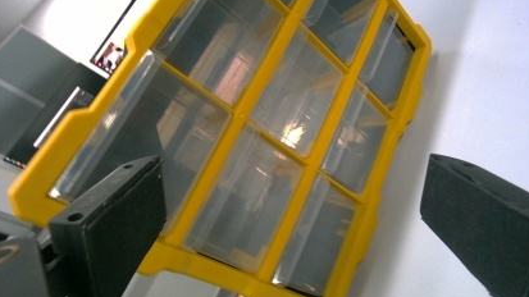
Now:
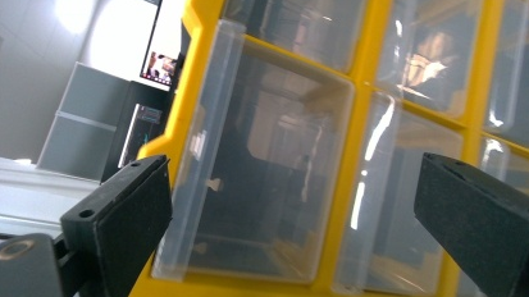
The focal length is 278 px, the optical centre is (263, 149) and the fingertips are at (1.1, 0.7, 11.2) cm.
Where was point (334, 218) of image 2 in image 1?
[192, 203]
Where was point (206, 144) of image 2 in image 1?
[116, 120]
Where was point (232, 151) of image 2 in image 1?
[133, 131]
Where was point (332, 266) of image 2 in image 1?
[181, 234]
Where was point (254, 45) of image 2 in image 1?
[169, 70]
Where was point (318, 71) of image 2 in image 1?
[210, 99]
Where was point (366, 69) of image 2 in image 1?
[244, 108]
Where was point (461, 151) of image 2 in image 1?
[299, 180]
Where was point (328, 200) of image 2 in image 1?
[191, 187]
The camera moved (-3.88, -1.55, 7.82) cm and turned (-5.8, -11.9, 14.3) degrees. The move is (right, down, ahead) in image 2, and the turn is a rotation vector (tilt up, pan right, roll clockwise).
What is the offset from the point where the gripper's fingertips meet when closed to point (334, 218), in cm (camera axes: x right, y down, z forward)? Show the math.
Same point in image 1: (192, 203)
Lens distortion: small
Corrected for the turn = (192, 203) rotated by (5.8, 11.9, -14.3) degrees = (263, 182)
Shift in x = 263 − 334 = -71 px
Pixels from centre = 263 − 263 = 0 px
Depth = (focal length × move right − pixels from centre × move ahead) ÷ shift = (278 × (-3.88) − 0 × 7.82) ÷ (-71) = (-1078.64 − 0) ÷ (-71) = -1078.64 ÷ (-71) = 15.2 cm
Right of the camera = (x − centre x) × depth ÷ focal length = (334 − 263) × 15.2 ÷ 278 = 3.9 cm
Down from the camera = (y − centre y) × depth ÷ focal length = (218 − 149) × 15.2 ÷ 278 = 3.8 cm
Offset = (right, down, depth) − fingertips = (3.9, 3.8, 15.2) − (1.1, 0.7, 11.2) = (2.8, 3.1, 4.0) cm
If I closed now, would that point be between the fingertips? no
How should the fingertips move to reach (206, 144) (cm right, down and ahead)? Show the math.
Same point in image 1: (116, 120)
Lens distortion: small
Corrected for the turn = (116, 120) rotated by (5.8, 11.9, -14.3) degrees = (176, 123)
Shift in x = 176 − 206 = -30 px
Pixels from centre = 176 − 263 = -87 px
Depth = (focal length × move right − pixels from centre × move ahead) ÷ shift = (278 × (-3.88) − (-87) × 7.82) ÷ (-30) = (-1078.64 − (-680.34)) ÷ (-30) = -398.3 ÷ (-30) = 13.3 cm
Right of the camera = (x − centre x) × depth ÷ focal length = (206 − 263) × 13.3 ÷ 278 = -2.7 cm
Down from the camera = (y − centre y) × depth ÷ focal length = (144 − 149) × 13.3 ÷ 278 = -0.2 cm
Offset = (right, down, depth) − fingertips = (-2.7, -0.2, 13.3) − (1.1, 0.7, 11.2) = (-3.8, -0.9, 2.1) cm
If I closed now, would that point be between the fingertips? no
